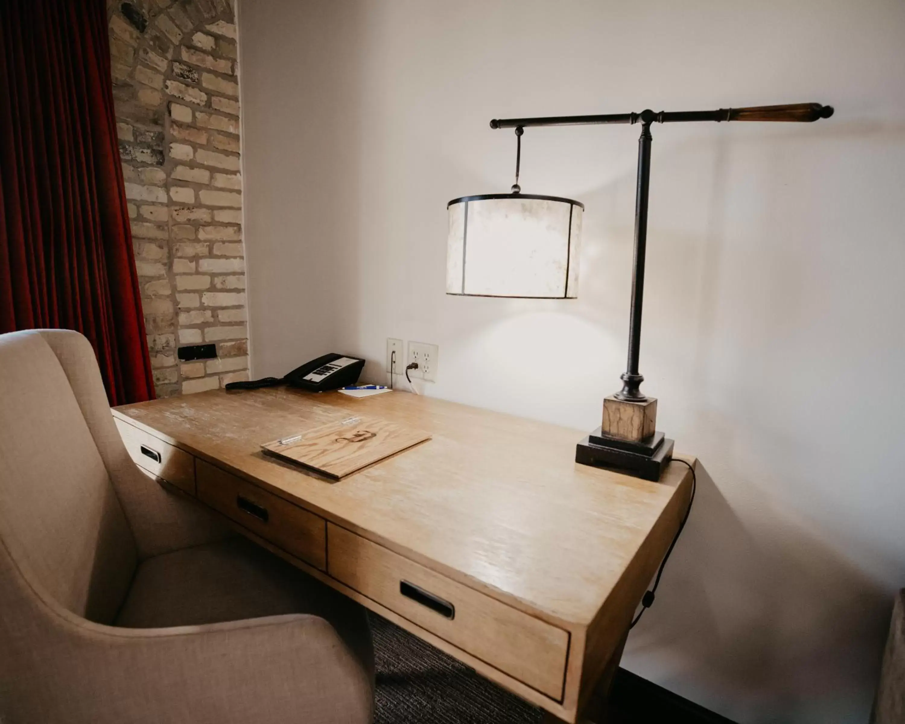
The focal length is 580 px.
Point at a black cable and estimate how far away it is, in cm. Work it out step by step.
Location: (672, 545)
Opposite edges: (631, 628), (692, 467)
Size in pixels = √((692 − 631)² + (628 − 467)²) = 172 px
True size ≈ 32.9 cm
Distance from the camera = focal length × true size / size in pixels = 580 × 32.9 / 172 = 110.9 cm
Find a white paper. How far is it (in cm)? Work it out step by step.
Location: (363, 393)
Opposite edges: (339, 391), (392, 391)
Size in pixels = 392 − 339 = 53 px
True size ≈ 13.3 cm
Distance from the camera = focal length × true size / size in pixels = 580 × 13.3 / 53 = 145.5 cm
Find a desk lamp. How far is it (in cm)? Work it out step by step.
Location: (549, 266)
Opposite edges: (576, 459), (582, 117)
Size in pixels = √((582 − 576)² + (459 − 117)²) = 342 px
True size ≈ 59.0 cm
Distance from the camera = focal length × true size / size in pixels = 580 × 59.0 / 342 = 100.1 cm
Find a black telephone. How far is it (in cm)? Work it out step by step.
Location: (313, 376)
Opposite edges: (226, 388), (364, 365)
Size in pixels = √((364 − 226)² + (388 − 365)²) = 140 px
True size ≈ 36.6 cm
Distance from the camera = focal length × true size / size in pixels = 580 × 36.6 / 140 = 151.6 cm
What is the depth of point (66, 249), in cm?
143.8
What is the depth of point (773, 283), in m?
1.02
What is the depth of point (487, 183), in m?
1.31
